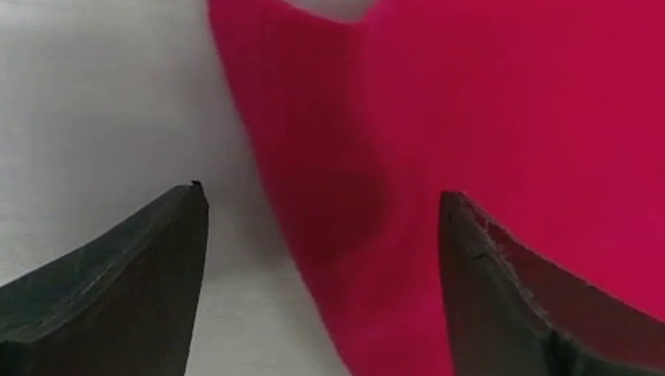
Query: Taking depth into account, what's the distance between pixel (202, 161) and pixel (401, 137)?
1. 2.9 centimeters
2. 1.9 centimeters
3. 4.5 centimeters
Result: 3. 4.5 centimeters
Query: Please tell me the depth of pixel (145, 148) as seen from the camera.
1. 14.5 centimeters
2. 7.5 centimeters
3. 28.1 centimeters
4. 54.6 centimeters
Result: 1. 14.5 centimeters
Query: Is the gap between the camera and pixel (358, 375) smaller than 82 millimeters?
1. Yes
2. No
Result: 2. No
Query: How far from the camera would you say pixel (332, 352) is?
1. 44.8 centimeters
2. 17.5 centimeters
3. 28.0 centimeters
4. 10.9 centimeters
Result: 2. 17.5 centimeters
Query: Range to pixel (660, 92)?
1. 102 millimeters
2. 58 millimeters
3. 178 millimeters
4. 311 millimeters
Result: 3. 178 millimeters
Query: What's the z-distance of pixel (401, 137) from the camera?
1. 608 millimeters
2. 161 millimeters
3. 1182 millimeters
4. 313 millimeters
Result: 2. 161 millimeters
